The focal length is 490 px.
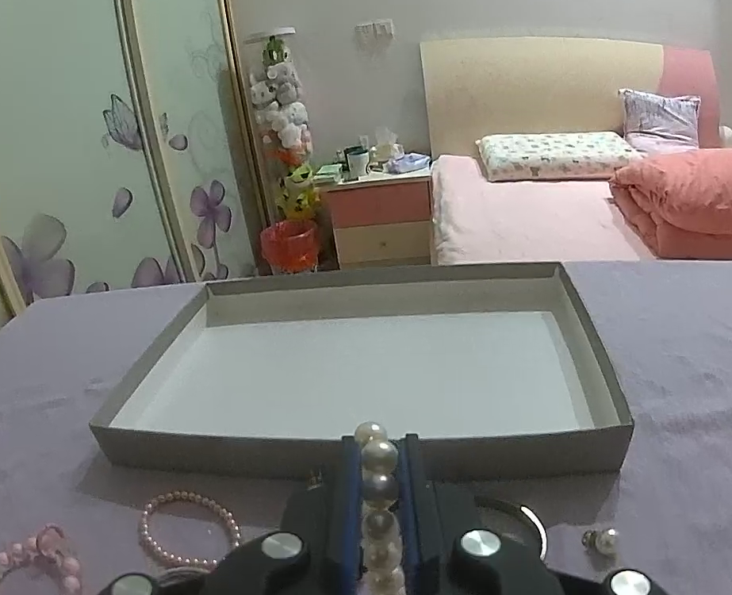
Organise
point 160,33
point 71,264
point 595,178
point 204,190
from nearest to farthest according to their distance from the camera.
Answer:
point 71,264 → point 160,33 → point 595,178 → point 204,190

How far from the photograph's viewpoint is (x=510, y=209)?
1.518 meters

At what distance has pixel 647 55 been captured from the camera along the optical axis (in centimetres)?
180.7

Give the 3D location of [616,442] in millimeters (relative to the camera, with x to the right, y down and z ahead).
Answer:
(129, 73, 219)

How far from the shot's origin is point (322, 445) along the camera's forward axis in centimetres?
24.3

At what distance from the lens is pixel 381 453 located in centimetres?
11.8

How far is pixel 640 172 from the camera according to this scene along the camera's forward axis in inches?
48.70

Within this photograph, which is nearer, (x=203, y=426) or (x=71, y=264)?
(x=203, y=426)

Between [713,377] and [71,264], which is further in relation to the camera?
[71,264]

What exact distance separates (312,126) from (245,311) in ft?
6.623

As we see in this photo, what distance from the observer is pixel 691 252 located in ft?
3.472

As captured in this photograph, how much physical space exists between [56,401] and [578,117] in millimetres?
2255

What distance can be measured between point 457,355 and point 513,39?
2063mm

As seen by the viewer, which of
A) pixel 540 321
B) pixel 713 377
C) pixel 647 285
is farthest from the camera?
pixel 647 285

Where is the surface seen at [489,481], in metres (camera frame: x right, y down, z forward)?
(0.066, 0.098, 0.241)

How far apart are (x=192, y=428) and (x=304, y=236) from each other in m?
1.813

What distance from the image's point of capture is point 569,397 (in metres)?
0.290

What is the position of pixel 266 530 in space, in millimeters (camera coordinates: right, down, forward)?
(-53, 121, 232)

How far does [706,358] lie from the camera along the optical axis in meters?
0.298

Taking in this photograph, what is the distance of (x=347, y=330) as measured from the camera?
0.406 m

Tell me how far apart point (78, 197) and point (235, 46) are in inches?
51.94

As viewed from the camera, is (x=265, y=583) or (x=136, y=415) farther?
(x=136, y=415)

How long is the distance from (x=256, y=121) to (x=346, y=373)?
2.004 metres
